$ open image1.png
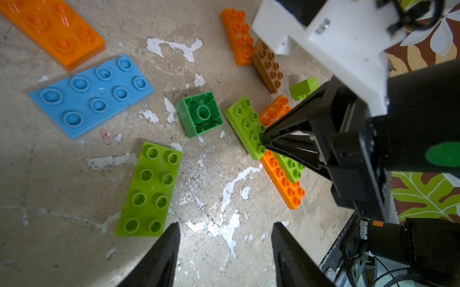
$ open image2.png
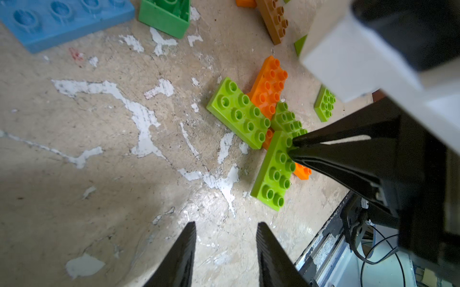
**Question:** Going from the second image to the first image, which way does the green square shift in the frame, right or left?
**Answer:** left

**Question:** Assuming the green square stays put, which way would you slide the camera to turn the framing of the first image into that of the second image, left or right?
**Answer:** left

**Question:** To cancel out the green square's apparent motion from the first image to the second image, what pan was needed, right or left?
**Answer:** right

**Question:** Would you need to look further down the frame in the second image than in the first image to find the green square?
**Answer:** no

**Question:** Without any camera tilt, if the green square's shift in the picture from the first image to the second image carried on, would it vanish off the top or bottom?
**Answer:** top

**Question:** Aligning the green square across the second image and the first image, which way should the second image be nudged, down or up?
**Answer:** down

